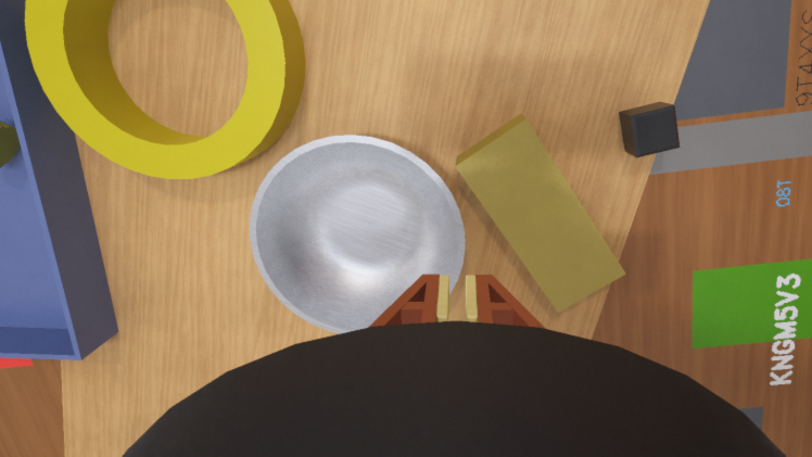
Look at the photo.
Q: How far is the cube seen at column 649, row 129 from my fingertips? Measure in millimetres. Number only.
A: 127
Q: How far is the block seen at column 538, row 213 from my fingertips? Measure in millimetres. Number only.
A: 99
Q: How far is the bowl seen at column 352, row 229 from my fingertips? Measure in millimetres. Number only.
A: 125
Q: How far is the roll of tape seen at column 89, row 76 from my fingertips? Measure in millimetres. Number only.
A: 196
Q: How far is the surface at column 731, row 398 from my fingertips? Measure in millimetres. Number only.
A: 228
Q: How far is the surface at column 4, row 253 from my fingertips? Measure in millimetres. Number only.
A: 268
